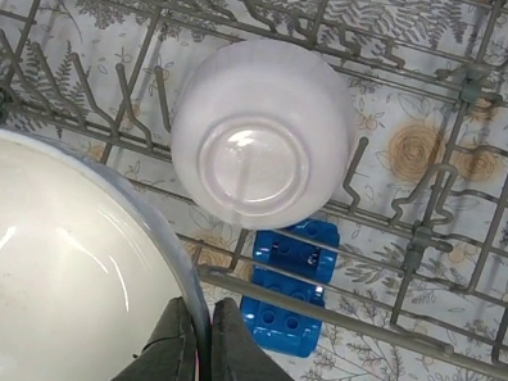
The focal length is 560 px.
**Looking at the picture, what's the actual width of the bowl near 261,145?
Options: 21 centimetres | 10 centimetres | 95 centimetres | 44 centimetres**
10 centimetres

